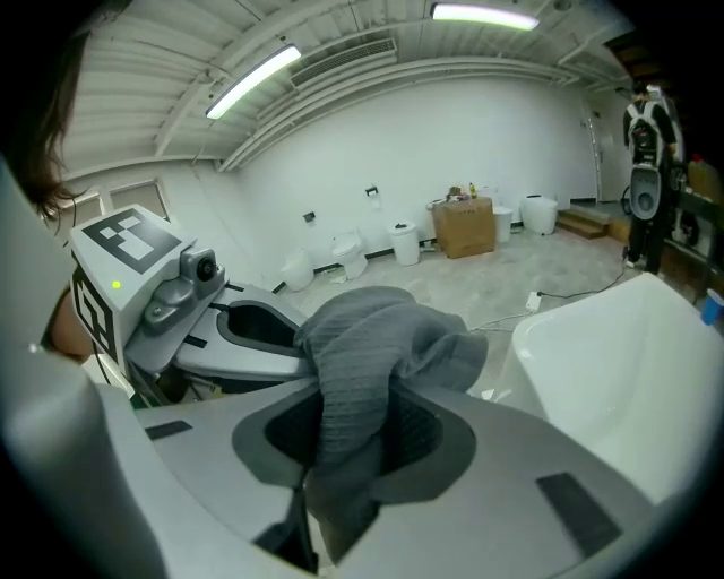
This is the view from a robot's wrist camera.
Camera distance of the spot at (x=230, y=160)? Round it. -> 1.9 m
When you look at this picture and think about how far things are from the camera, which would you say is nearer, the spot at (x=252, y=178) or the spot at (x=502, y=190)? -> the spot at (x=502, y=190)
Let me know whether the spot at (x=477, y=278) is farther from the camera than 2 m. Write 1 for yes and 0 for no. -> 0
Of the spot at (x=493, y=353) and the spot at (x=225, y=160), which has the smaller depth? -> the spot at (x=493, y=353)
